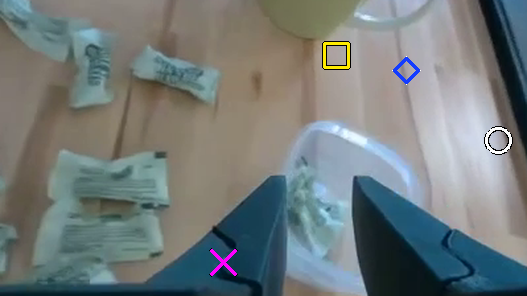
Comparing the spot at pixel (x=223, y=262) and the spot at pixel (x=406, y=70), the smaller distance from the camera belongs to the spot at pixel (x=223, y=262).
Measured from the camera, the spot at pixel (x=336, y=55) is 35 centimeters away.
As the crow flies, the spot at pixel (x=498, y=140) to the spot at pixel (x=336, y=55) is 18 centimeters.
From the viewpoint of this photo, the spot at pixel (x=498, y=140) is 39 centimeters away.
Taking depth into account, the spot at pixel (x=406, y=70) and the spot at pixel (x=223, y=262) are 35 centimeters apart.
